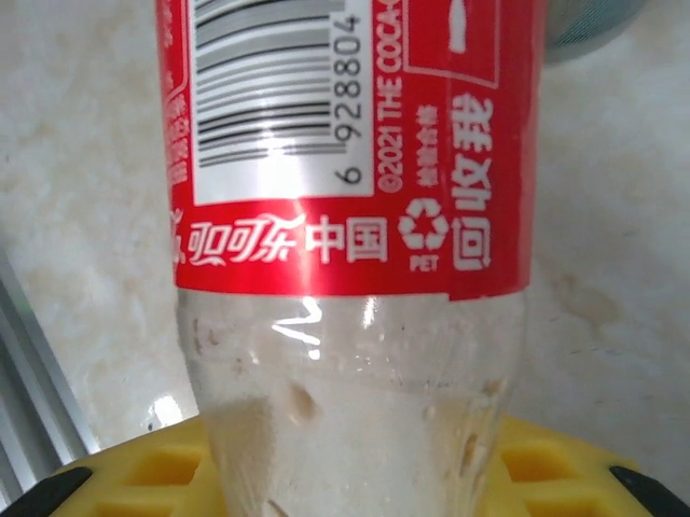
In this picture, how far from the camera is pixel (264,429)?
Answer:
6.0 cm
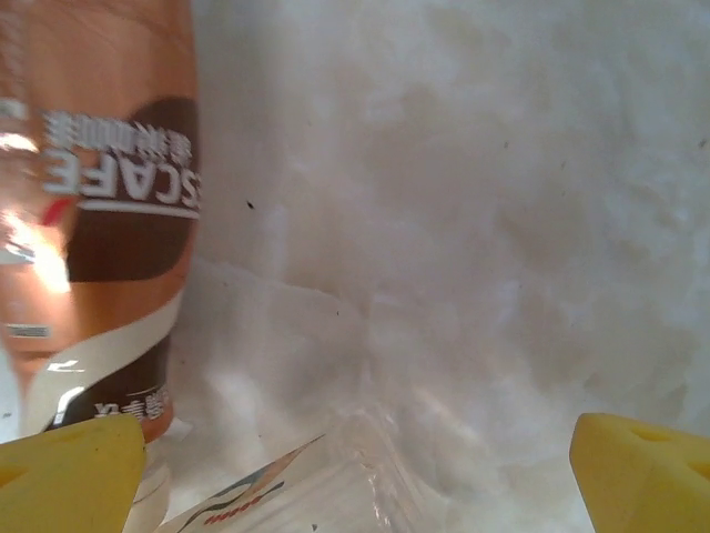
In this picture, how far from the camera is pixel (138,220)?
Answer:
10.0 cm
